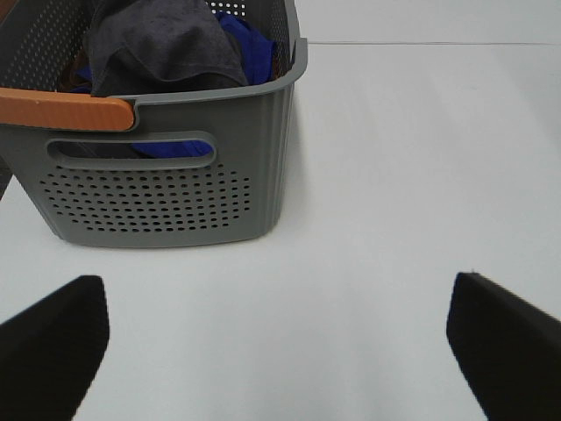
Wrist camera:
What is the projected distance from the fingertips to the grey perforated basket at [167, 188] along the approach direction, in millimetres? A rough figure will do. 231 mm.
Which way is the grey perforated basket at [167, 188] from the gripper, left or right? Left.
